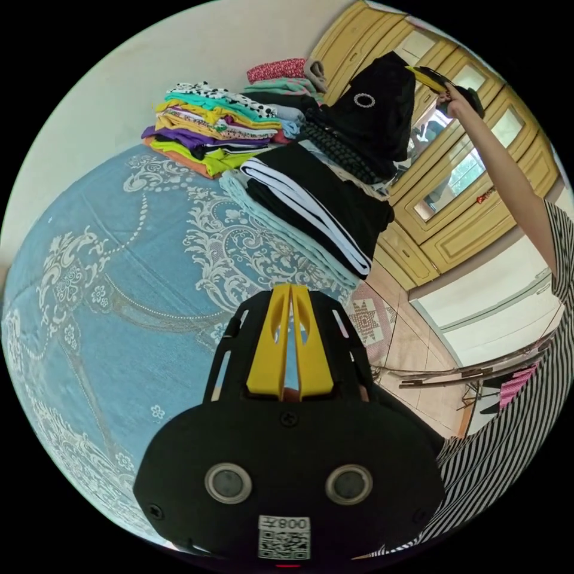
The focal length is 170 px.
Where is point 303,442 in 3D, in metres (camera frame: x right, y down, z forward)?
(0.005, 0.048, 0.040)

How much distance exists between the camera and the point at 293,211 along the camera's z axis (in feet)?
1.362

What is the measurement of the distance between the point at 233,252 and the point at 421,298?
211.2 centimetres

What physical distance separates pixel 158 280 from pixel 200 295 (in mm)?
104

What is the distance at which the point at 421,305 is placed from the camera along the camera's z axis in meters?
1.691

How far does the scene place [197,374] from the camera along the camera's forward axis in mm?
270

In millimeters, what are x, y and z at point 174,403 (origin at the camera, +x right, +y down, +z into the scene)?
(-214, 212, 229)

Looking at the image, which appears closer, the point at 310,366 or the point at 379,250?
the point at 310,366

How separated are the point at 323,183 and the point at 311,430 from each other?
52.8cm

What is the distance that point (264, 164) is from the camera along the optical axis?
35.4cm

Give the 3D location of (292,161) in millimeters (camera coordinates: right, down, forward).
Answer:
(12, -372, 396)

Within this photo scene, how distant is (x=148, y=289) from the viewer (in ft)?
0.939

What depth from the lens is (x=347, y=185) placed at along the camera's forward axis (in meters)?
0.520

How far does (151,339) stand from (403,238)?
1903 mm

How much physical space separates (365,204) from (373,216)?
0.176 feet

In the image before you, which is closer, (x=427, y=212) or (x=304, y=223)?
(x=304, y=223)

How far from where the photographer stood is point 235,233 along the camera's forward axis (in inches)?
16.34

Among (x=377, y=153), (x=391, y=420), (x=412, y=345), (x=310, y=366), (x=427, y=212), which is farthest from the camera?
(x=412, y=345)

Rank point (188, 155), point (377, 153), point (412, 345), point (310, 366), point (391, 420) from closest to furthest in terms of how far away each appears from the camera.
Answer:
point (391, 420)
point (310, 366)
point (188, 155)
point (377, 153)
point (412, 345)

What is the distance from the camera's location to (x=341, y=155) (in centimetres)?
58.1

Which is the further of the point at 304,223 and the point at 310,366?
the point at 304,223

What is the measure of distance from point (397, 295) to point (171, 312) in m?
2.055

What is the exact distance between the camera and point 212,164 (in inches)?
16.33
